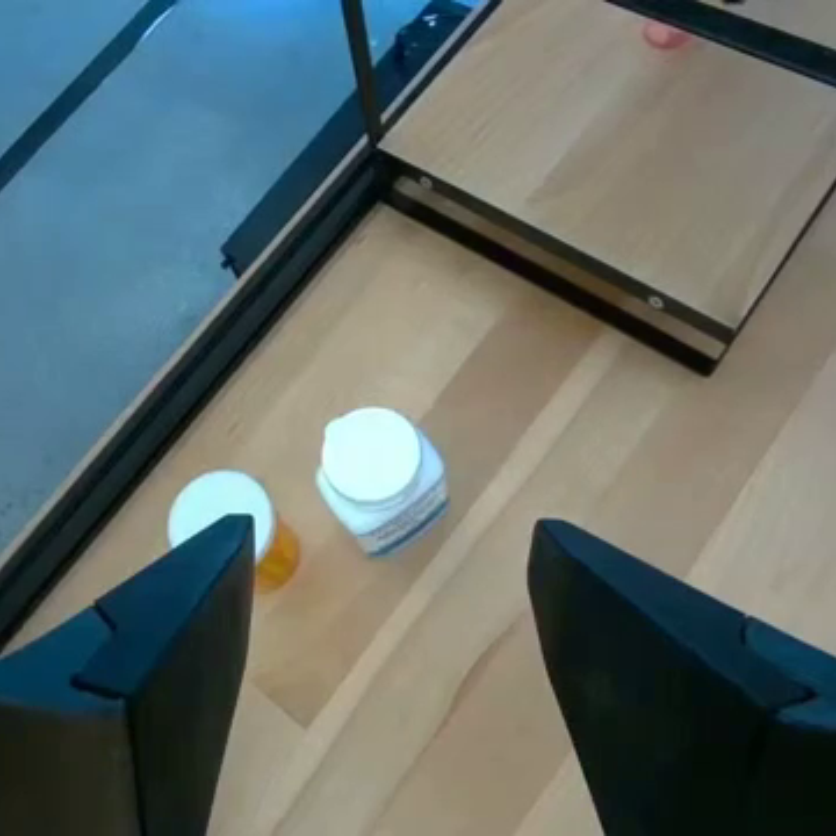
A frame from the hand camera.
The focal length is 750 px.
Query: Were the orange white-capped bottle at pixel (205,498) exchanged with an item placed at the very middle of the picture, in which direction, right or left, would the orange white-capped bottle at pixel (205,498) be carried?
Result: right
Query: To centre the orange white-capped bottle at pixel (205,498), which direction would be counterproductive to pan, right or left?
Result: right
